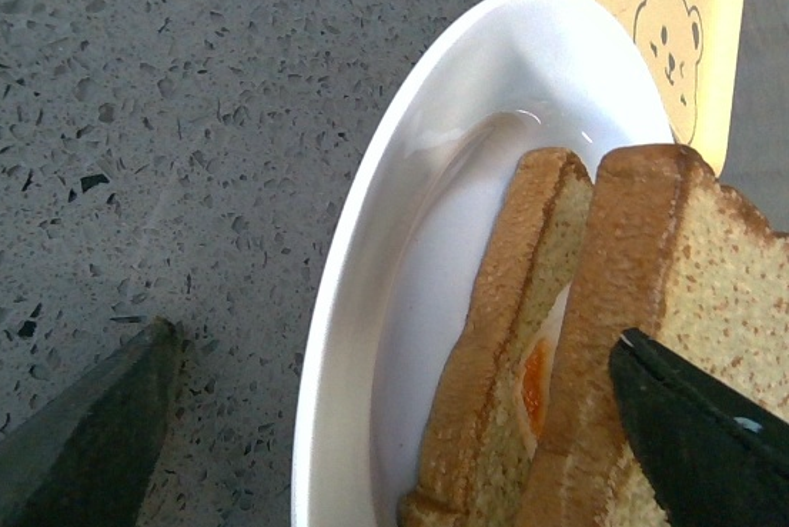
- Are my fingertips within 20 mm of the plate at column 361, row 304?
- yep
